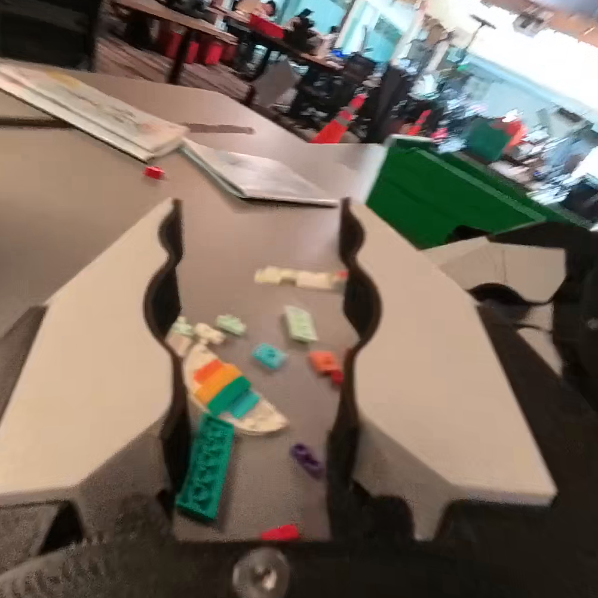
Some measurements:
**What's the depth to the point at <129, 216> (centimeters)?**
34.8 centimeters

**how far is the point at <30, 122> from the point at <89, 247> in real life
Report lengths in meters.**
0.203 meters

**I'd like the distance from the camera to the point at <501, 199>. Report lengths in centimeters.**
56.2 centimeters

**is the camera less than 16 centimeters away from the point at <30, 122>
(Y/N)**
N

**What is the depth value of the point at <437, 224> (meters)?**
0.612 meters

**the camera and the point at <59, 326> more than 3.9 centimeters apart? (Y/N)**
Y

